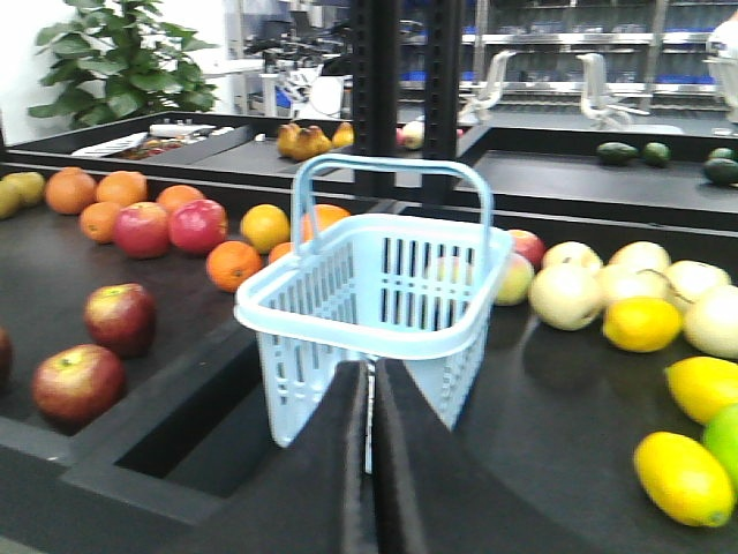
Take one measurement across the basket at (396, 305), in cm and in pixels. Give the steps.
True size ~ 21.2 cm
Opposite edges: (236, 295), (490, 312)
Apparent size = sqrt((490 - 236)**2 + (312 - 295)**2) = 255 px
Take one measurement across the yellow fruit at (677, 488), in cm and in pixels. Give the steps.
True size ~ 5.6 cm
Opposite edges: (659, 507), (711, 455)
Apparent size = sqrt((711 - 659)**2 + (507 - 455)**2) = 74 px
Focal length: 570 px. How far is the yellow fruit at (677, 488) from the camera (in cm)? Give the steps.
Depth = focal length * true size / apparent size = 570 * 5.6 / 74 = 43.1 cm
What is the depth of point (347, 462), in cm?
7.9
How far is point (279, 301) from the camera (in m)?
0.53
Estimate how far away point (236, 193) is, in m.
1.15
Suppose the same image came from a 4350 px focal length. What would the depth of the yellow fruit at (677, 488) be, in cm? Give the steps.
Depth = focal length * true size / apparent size = 4350 * 5.6 / 74 = 329.2 cm
